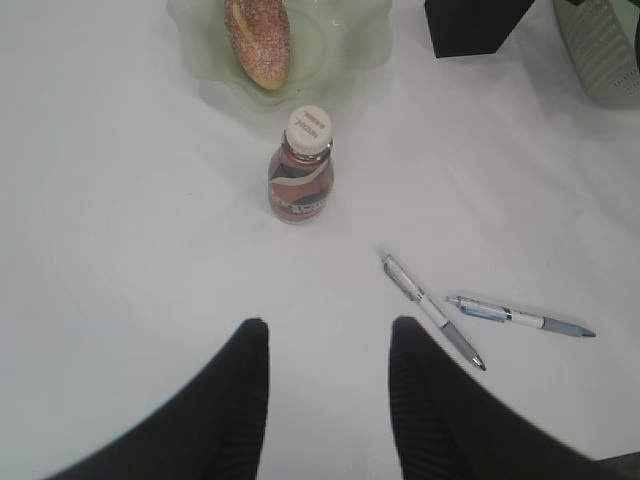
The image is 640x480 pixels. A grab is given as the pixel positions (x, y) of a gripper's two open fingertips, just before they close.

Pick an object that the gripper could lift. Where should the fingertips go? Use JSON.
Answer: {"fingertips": [[267, 148], [344, 162]]}

